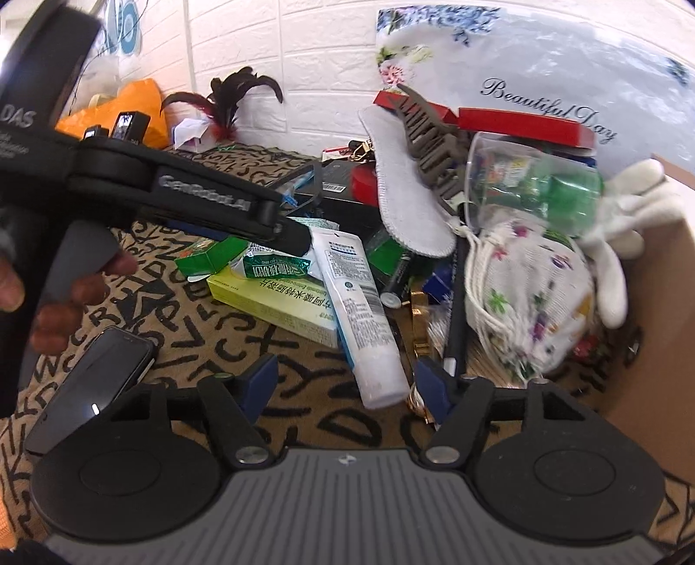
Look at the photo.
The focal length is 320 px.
- How far is the surface at [583, 244] to the surface at [177, 31]? Use a full sentence.
- The straight-line distance between the surface at [583, 244] and the surface at [177, 31] is 967 mm.
- Calculate the distance from the surface at [575, 241] to the surface at [452, 522]. Use a full sentence.
- Measured in 3D, the distance from the surface at [575, 241] to the surface at [452, 522] is 206 mm.
- So how far away from us is the surface at [613, 376] in this picture? Use a full sentence.
- The z-distance from the camera to the surface at [613, 376] is 153 mm.
